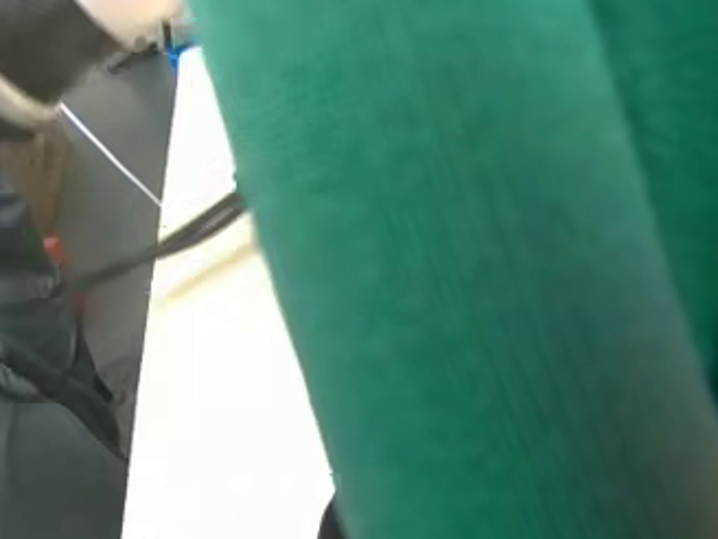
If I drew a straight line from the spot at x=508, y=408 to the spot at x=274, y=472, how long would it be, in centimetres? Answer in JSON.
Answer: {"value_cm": 24.6}
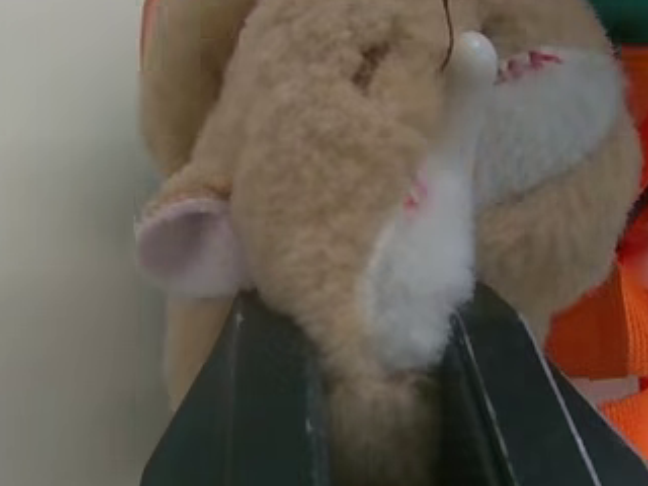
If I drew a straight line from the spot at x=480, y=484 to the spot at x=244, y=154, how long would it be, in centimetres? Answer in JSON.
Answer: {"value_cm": 3.8}
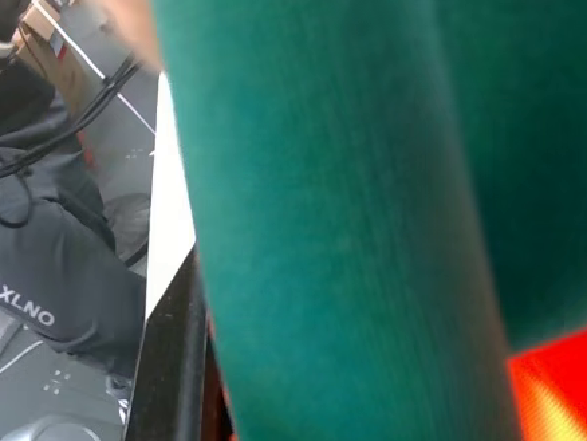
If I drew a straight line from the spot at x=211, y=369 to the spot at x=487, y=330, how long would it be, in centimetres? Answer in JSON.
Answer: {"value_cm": 3.1}
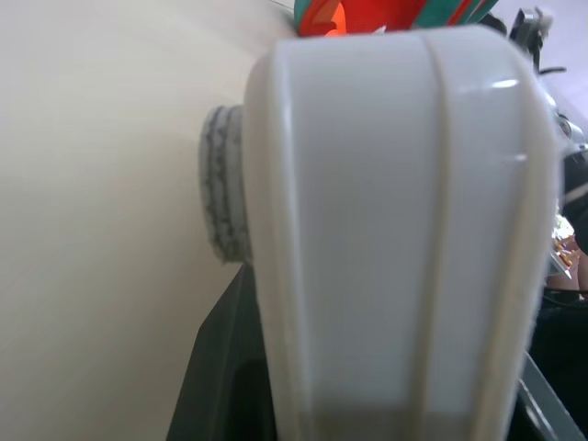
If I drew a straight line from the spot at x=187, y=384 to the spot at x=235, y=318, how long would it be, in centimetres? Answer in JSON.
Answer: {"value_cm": 1.3}
